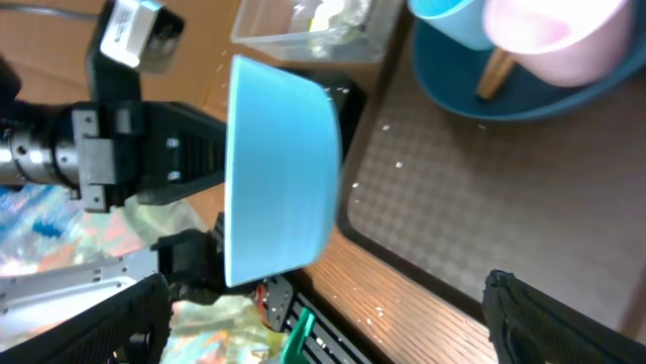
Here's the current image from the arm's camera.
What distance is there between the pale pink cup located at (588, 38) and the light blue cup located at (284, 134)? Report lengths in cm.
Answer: 19.3 centimetres.
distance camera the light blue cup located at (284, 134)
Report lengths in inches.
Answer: 5.3 inches.
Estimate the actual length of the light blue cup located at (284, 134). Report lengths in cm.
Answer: 9.4 centimetres.
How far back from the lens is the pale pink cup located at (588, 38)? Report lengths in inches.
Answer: 7.5 inches.
